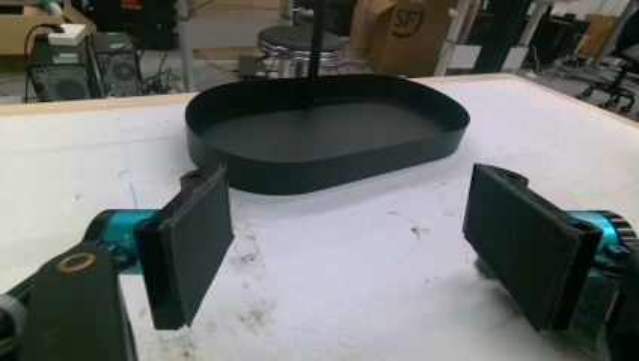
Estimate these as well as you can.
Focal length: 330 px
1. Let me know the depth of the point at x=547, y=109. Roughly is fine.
0.50 m.
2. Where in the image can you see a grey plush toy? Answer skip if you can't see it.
skip
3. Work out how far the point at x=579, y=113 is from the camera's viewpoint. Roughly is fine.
0.51 m.
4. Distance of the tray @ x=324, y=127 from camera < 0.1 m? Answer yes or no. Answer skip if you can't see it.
No.
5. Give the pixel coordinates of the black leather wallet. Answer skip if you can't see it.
skip
